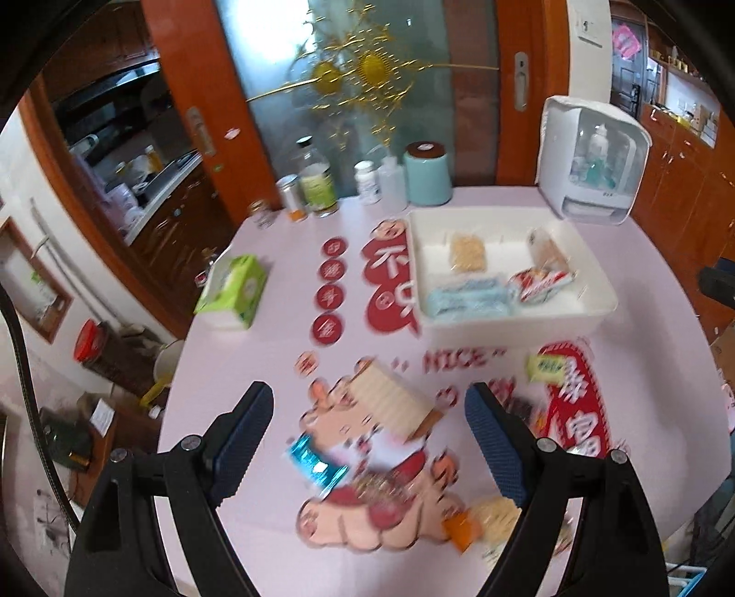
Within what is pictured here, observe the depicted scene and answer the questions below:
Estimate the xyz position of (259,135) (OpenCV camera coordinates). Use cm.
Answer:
(-25.9, -43.1, 56.2)

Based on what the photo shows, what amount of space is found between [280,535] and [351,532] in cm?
9.5

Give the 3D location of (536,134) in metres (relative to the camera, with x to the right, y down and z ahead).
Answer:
(0.441, -0.455, 0.522)

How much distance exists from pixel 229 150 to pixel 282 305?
457 millimetres

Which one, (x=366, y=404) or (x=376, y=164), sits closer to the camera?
(x=366, y=404)

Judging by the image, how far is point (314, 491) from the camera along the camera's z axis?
12.06 inches

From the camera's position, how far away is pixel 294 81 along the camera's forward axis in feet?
1.544

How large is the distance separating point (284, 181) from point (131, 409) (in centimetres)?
136.2

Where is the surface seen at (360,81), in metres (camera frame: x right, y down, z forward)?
(-0.011, -0.511, 0.474)

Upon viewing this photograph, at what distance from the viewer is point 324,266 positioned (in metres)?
0.549

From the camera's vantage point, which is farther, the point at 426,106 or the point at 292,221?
the point at 292,221

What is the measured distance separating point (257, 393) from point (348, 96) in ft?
2.177

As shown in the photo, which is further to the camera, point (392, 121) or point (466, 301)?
point (392, 121)

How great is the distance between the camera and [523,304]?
15.54 inches

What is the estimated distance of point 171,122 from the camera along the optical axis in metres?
1.353

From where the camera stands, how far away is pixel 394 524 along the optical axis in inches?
10.59

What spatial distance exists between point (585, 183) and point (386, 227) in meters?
0.480

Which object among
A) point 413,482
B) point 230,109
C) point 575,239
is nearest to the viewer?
point 413,482

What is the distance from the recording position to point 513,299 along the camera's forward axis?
394mm

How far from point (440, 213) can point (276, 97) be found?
0.473 meters

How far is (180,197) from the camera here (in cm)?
126.7

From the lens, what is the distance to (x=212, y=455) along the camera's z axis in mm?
66

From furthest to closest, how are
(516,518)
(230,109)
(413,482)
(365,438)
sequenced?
(230,109)
(365,438)
(413,482)
(516,518)
